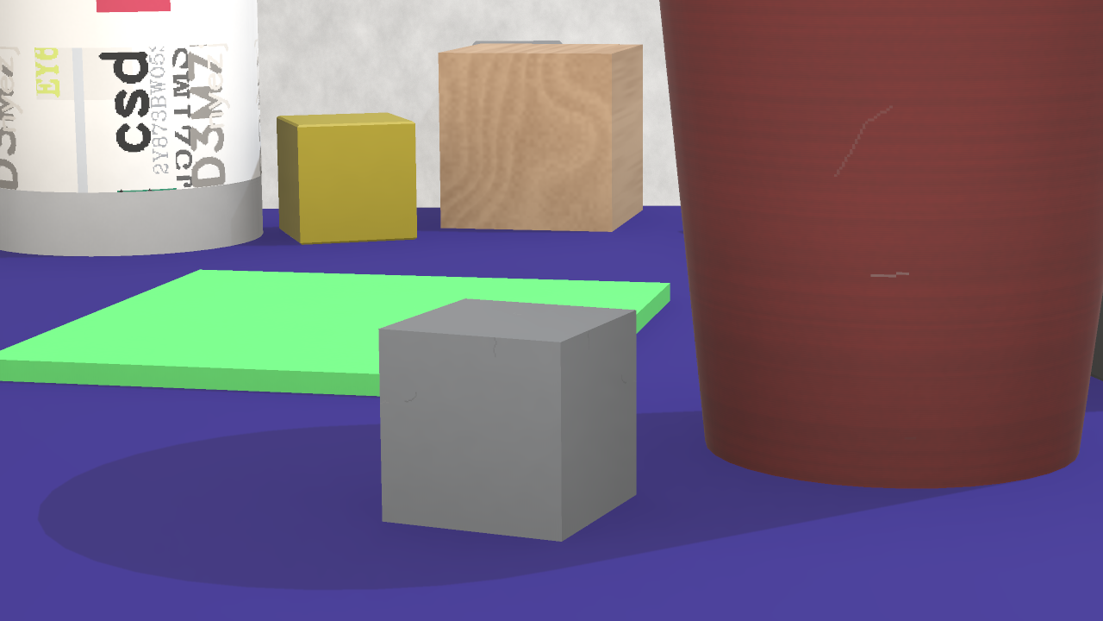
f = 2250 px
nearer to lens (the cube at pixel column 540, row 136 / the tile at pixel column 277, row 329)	the tile
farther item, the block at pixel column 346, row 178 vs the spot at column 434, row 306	the block at pixel column 346, row 178
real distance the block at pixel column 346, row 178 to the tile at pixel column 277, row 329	13.9 centimeters
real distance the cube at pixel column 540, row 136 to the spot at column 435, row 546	29.3 centimeters
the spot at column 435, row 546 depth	27.9 centimeters
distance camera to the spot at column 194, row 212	53.2 centimeters
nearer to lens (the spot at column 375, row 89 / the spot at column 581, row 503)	the spot at column 581, row 503
